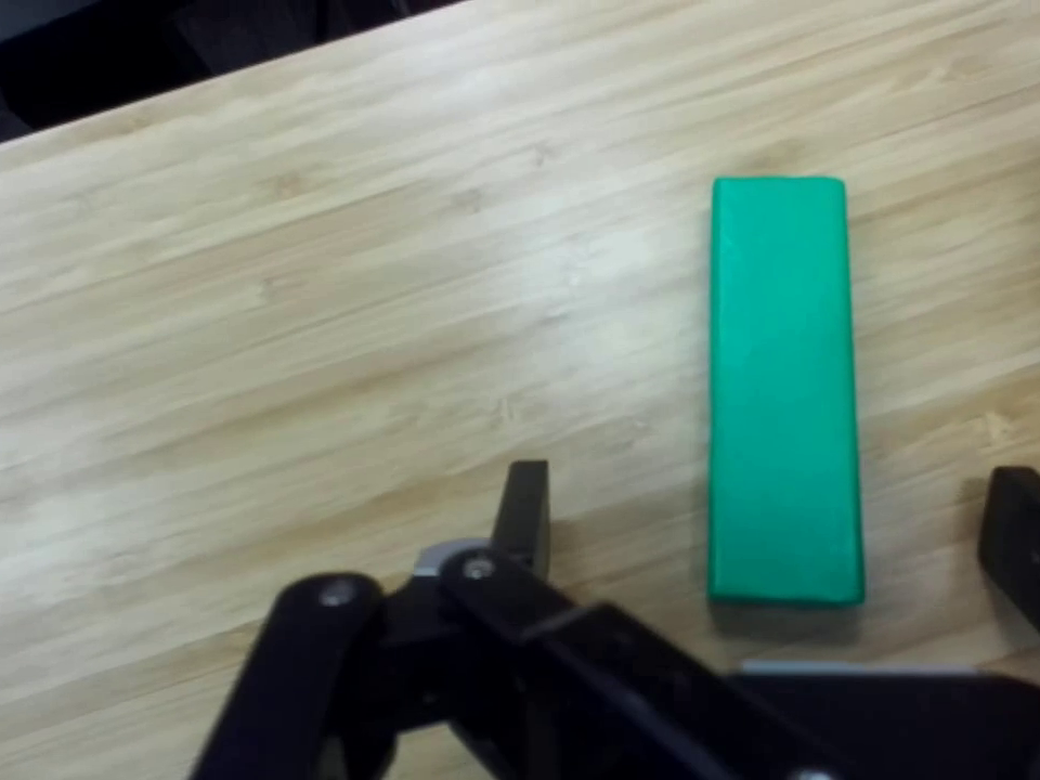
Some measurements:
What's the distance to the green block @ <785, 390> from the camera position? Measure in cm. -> 16.0 cm
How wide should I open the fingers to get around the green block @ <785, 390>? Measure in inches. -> 1.1 in
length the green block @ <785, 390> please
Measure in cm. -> 8.9 cm
